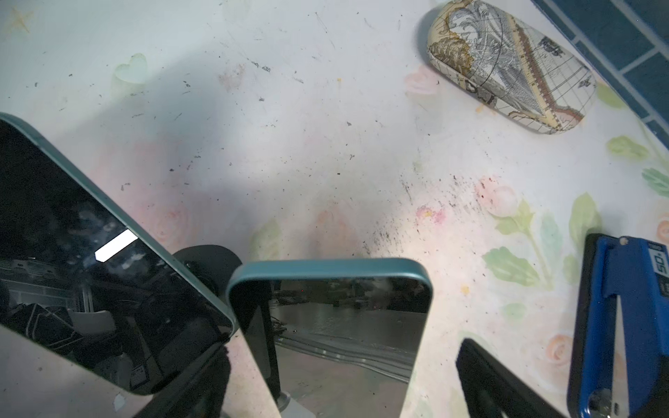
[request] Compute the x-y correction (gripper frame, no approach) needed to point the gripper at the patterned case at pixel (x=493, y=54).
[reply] It's 14.0 cm right and 11.6 cm up.
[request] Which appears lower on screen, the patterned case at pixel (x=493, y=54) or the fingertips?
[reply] In the image, the fingertips appear lower than the patterned case at pixel (x=493, y=54).
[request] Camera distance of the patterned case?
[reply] Depth: 21.0 cm.
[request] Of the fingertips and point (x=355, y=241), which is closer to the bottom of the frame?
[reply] The fingertips are closer to the bottom edge than point (x=355, y=241).
